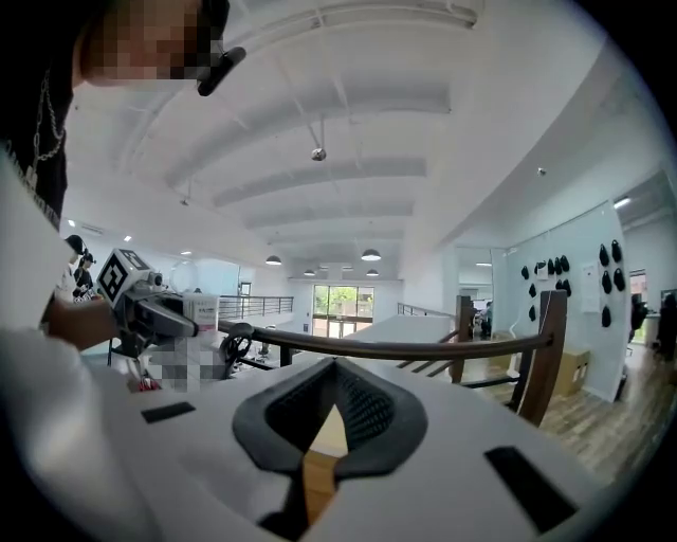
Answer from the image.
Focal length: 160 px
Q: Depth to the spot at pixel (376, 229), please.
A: 5.18 meters
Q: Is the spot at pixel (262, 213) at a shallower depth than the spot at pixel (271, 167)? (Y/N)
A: N
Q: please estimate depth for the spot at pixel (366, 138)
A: 2.10 meters
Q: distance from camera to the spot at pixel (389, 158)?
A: 2.50 meters
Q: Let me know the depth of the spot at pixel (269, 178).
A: 3.12 meters
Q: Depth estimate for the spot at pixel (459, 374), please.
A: 1.69 meters
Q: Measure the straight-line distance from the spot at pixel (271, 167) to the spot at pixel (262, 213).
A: 1.99 meters
